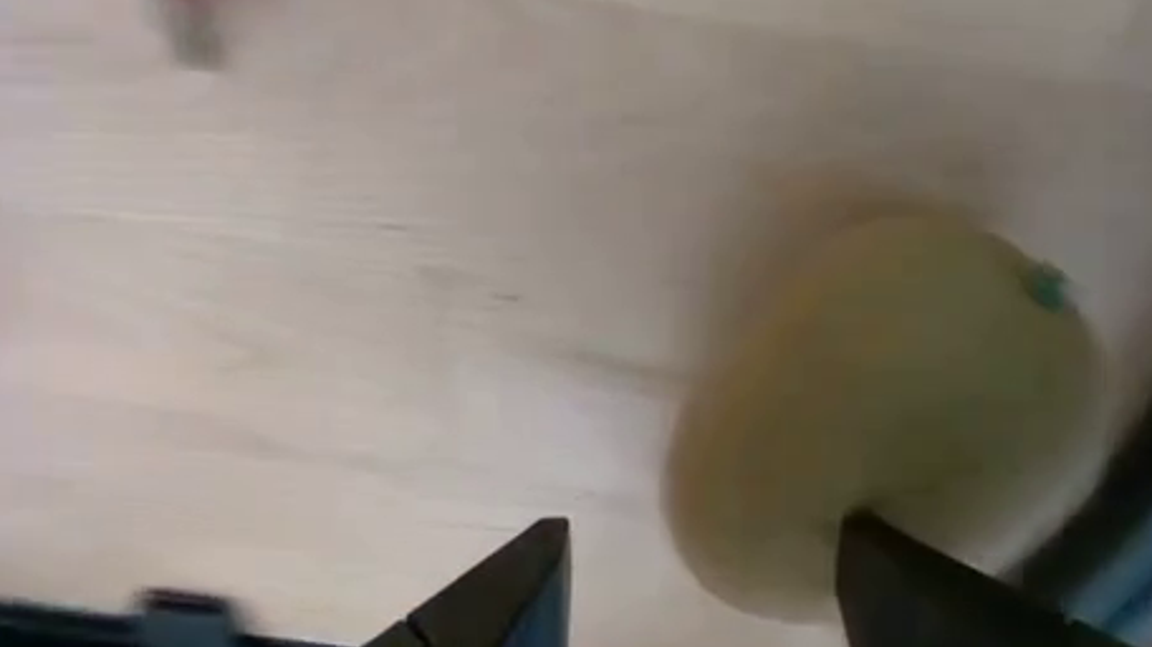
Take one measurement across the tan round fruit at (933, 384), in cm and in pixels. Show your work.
Physical span ~ 6.0 cm
Edge pixels: (664, 494), (1087, 322)
Span in pixels = sqrt((1087 - 664)**2 + (494 - 322)**2) = 457 px
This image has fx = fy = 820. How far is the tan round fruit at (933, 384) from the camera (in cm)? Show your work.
Depth = focal length * physical span / span in pixels = 820 * 6.0 / 457 = 10.8 cm
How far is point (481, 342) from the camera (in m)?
0.147
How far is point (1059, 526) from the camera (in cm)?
16.4
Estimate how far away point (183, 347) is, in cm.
15.5
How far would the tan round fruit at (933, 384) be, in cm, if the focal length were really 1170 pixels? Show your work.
Depth = focal length * physical span / span in pixels = 1170 * 6.0 / 457 = 15.4 cm
